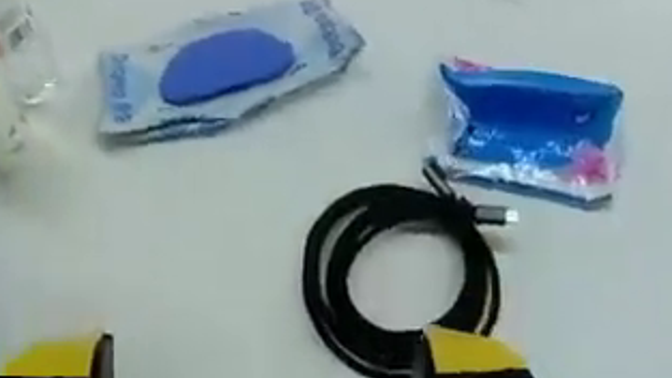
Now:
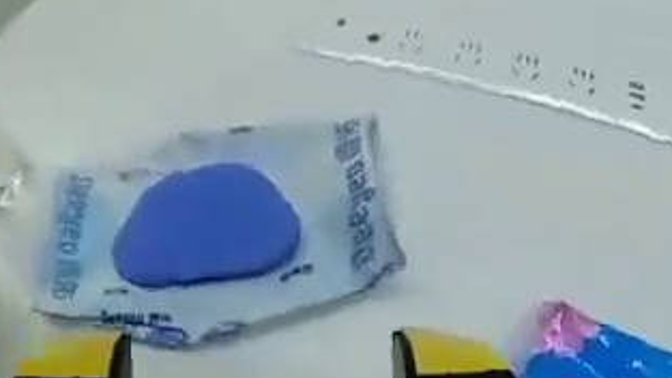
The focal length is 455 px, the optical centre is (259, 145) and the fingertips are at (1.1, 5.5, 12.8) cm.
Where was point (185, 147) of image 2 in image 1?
[197, 27]
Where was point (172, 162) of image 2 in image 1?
[189, 36]
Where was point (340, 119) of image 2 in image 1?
out of view
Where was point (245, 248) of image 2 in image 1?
[259, 67]
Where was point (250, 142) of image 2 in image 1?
[245, 18]
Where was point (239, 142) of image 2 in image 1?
[237, 19]
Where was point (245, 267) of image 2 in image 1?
[262, 75]
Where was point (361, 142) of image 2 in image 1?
[320, 5]
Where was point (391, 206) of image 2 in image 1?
[350, 23]
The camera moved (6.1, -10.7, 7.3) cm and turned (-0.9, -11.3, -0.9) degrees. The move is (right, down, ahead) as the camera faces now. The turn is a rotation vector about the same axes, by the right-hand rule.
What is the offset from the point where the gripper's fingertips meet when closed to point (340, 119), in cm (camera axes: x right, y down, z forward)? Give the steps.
In image 1: out of view, so can't triangulate
Estimated depth: about 30.7 cm
Right of the camera = (x - centre x) * depth / focal length = (340 - 259) * 30.7 / 455 = 5.5 cm
Down from the camera = (y - centre y) * depth / focal length = (119 - 145) * 30.7 / 455 = -1.8 cm
Offset = (right, down, depth) - fingertips = (5.5, -1.8, 30.7) - (1.1, 5.5, 12.8) = (4.4, -7.3, 17.9) cm
If I closed now, would that point be between the fingertips? no
